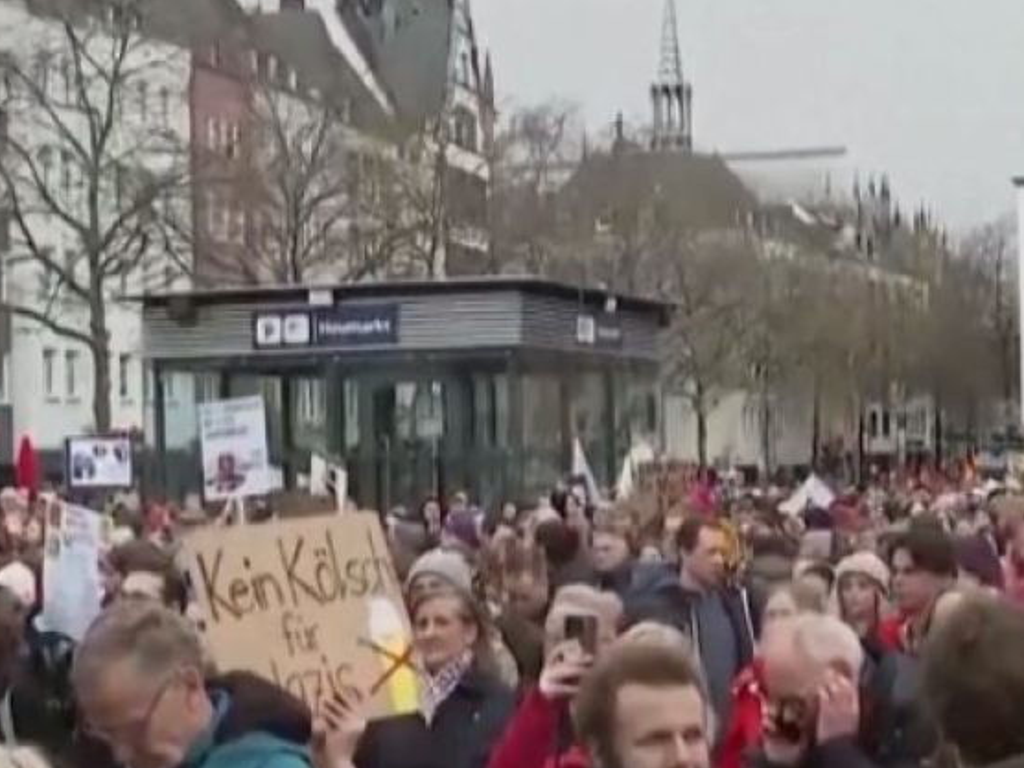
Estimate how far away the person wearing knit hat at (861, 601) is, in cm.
1088.3
